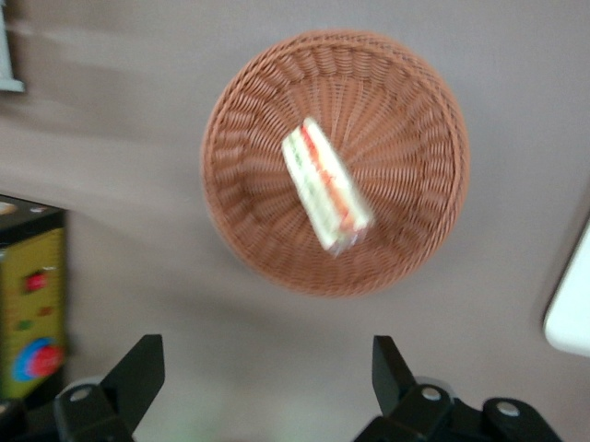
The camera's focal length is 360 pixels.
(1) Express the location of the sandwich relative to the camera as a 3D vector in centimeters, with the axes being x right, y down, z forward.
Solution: (2.7, -3.5, 35.2)
